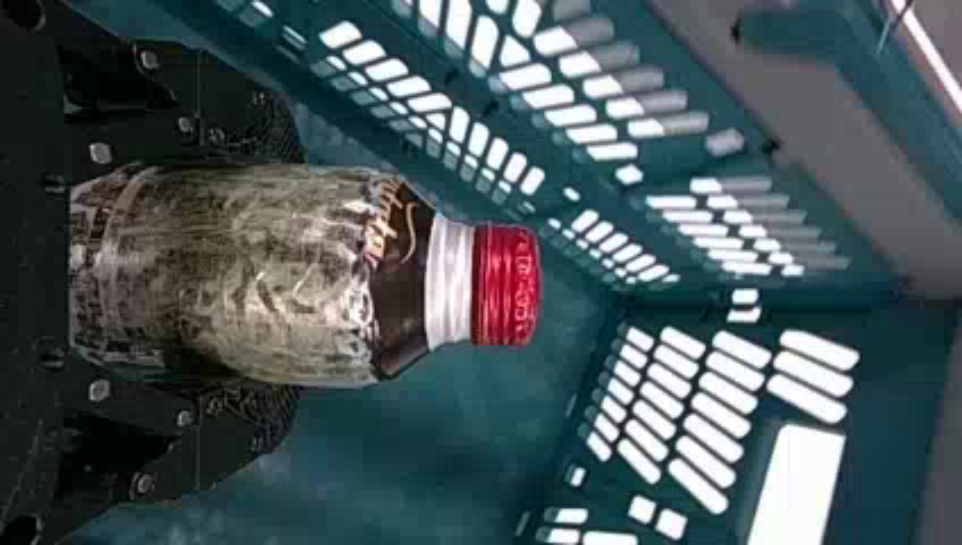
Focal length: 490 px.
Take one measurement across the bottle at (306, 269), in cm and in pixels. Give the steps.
Real size ~ 6.5 cm
Opposite edges: (306, 164), (306, 384)
Size in the image = 384 - 164 = 220 px
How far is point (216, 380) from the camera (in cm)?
14.3
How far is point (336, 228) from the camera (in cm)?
13.0
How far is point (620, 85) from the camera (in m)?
0.193
